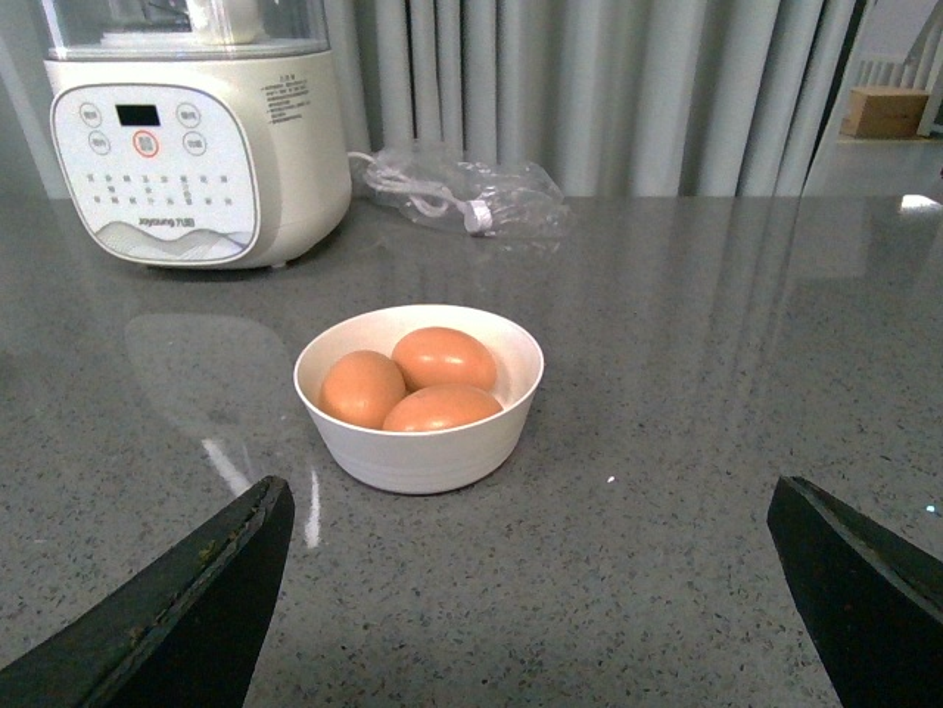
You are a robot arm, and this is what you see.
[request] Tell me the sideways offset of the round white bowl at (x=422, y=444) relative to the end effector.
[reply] left 2.9 centimetres
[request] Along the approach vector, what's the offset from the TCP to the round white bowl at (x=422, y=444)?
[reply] 11.1 centimetres
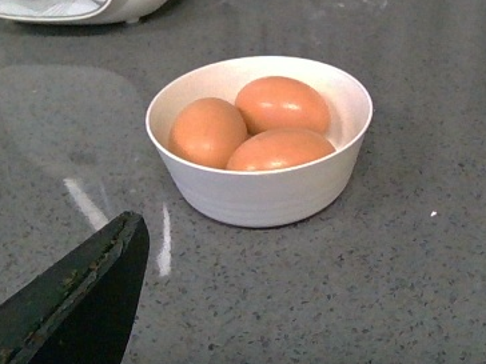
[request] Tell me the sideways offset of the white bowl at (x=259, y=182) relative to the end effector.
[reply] left 3.1 centimetres
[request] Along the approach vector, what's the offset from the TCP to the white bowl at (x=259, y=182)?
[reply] 11.2 centimetres
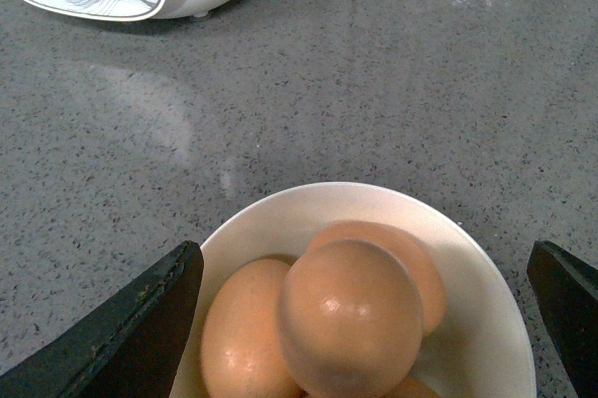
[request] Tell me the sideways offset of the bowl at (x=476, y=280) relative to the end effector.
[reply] right 4.5 centimetres
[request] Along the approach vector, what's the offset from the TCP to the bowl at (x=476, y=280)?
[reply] 2.5 centimetres
